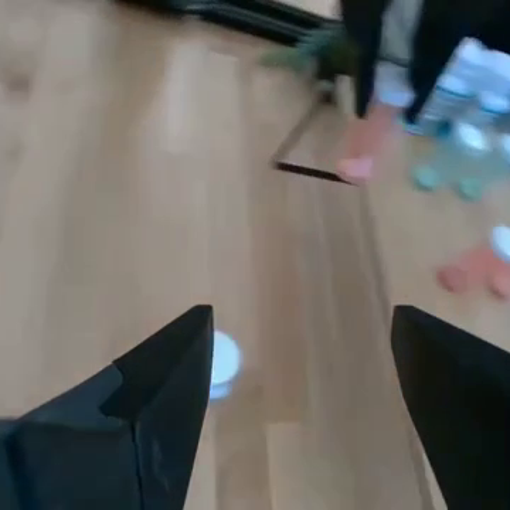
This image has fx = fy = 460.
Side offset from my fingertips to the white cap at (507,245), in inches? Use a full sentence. To line the gripper up with the white cap at (507,245), it needs to move 6.5 inches right.
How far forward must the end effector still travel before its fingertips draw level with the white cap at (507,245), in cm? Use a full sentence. The approach depth from the fingertips to the white cap at (507,245) is about 19.8 centimeters.
